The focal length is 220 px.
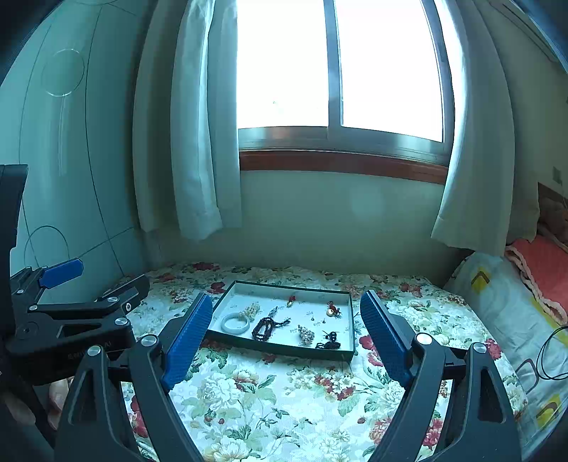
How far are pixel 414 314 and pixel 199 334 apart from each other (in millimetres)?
577

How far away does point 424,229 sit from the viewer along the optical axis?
2.384ft

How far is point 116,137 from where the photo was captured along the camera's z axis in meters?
0.601

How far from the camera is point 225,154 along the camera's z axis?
63.9 cm

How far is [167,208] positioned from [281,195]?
448mm

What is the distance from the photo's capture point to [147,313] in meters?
0.490

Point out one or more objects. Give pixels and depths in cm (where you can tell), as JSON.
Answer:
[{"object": "black cable", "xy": [550, 352]}, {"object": "white bangle", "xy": [235, 322]}, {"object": "small red charm", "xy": [291, 300], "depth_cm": 57.8}, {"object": "pillow", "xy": [511, 309]}, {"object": "dark bead bracelet", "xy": [265, 329]}, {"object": "shallow dark-rimmed tray", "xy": [350, 322], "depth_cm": 47.7}]

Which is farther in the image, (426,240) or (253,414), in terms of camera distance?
(426,240)

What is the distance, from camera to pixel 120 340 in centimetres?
7.6

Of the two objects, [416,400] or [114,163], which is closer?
[416,400]

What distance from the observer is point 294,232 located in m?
0.799

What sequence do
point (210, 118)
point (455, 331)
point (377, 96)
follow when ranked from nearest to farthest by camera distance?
1. point (455, 331)
2. point (210, 118)
3. point (377, 96)

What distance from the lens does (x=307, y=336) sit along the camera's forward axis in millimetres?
445

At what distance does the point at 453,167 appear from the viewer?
494mm

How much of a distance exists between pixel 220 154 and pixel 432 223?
2.656 feet

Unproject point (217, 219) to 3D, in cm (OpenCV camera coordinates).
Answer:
(-22.2, -5.8, 67.2)

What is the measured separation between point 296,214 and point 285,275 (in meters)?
0.220

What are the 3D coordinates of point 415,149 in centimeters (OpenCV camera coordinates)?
(53.2, -36.2, 72.9)
